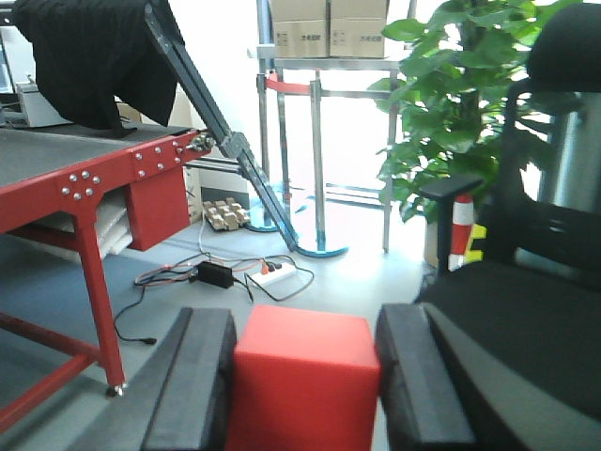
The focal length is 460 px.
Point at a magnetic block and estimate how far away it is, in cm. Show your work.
Pixel: (307, 366)
Opposite edges: (234, 377), (378, 388)
Size in the image = sqrt((378 - 234)**2 + (388 - 377)**2) = 144 px
Real size ~ 2.9 cm
Depth = focal length * real size / size in the image = 460 * 2.9 / 144 = 9.3 cm
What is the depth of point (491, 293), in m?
1.156
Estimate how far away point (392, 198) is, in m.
2.160
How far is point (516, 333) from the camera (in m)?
1.007
